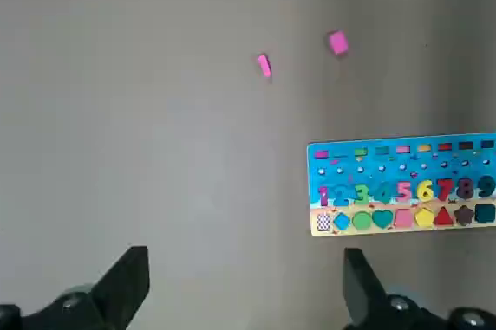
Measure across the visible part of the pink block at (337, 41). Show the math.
Real size ≈ 3.8 cm
Opposite edges: (334, 31), (342, 53)
Size in the image = √((342 - 334)² + (53 - 31)²) = 23 px
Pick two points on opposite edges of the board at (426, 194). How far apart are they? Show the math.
Real size ≈ 17.7 cm
Opposite edges: (423, 137), (429, 229)
Size in the image = √((429 - 423)² + (229 - 137)²) = 92 px
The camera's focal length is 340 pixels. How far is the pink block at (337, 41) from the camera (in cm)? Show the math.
Distance = focal length · real size / size in the image = 340 · 3.8 / 23 = 56.2 cm
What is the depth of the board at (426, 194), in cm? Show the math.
Distance = focal length · real size / size in the image = 340 · 17.7 / 92 = 65.4 cm
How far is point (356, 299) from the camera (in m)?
0.116
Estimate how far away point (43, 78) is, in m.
0.598
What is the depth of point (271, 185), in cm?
62.4
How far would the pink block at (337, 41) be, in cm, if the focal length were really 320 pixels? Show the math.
Distance = focal length · real size / size in the image = 320 · 3.8 / 23 = 52.9 cm
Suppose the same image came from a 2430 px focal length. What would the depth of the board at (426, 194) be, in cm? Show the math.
Distance = focal length · real size / size in the image = 2430 · 17.7 / 92 = 467.5 cm
